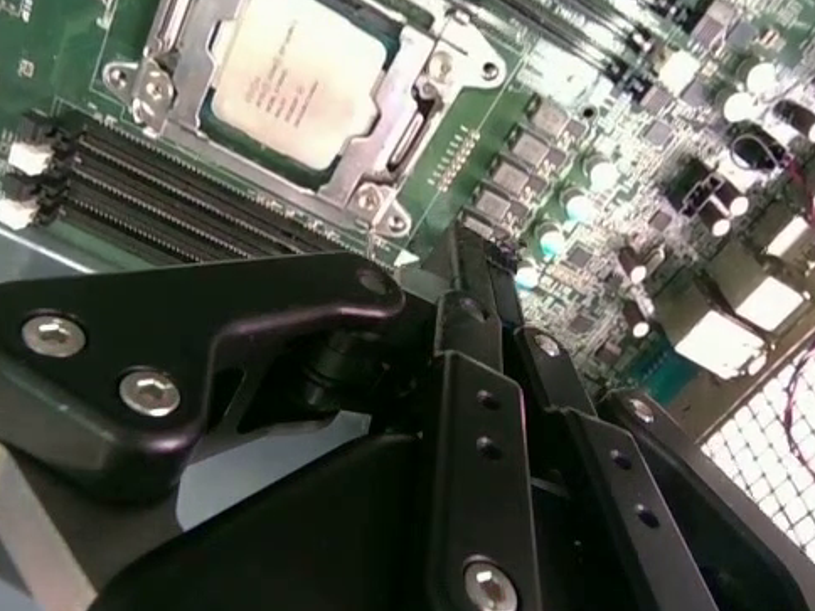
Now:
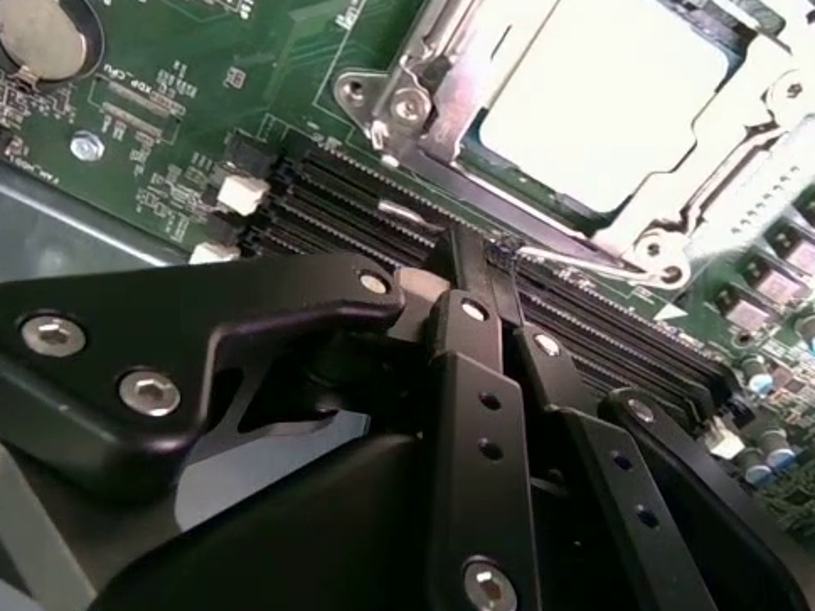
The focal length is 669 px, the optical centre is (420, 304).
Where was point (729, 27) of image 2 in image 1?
[387, 20]
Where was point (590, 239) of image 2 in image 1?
[317, 194]
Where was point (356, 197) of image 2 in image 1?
[130, 163]
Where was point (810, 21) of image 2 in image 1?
[450, 16]
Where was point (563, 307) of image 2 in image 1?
hidden
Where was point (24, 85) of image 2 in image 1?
out of view
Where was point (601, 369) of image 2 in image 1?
hidden
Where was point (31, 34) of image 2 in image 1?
out of view
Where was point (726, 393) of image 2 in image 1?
hidden
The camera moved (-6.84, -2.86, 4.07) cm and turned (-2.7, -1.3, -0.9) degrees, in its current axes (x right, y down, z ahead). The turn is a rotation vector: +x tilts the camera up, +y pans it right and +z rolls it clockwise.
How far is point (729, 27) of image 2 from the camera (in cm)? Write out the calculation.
Same point in image 1: (387, 20)
Lens distortion: small
With the camera's turn undone = (387, 20) rotated by (2.7, 1.3, 0.9) degrees = (406, -18)
Parallax in x = 406 − 729 = -323 px
Pixels from centre = 406 − 420 = -14 px
Depth = (focal length × move right − pixels from centre × move ahead) / parallax = (669 × (-6.84) − (-14) × 4.07) / (-323) = (-4575.96 − (-56.98)) / (-323) = -4518.98 / (-323) = 14.0 cm
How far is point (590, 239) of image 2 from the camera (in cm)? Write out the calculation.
Same point in image 1: (317, 194)
Lens distortion: small
With the camera's turn undone = (317, 194) rotated by (2.7, 1.3, 0.9) degrees = (334, 160)
Parallax in x = 334 − 590 = -256 px
Pixels from centre = 334 − 420 = -86 px
Depth = (focal length × move right − pixels from centre × move ahead) / parallax = (669 × (-6.84) − (-86) × 4.07) / (-256) = (-4575.96 − (-350.02)) / (-256) = -4225.94 / (-256) = 16.5 cm
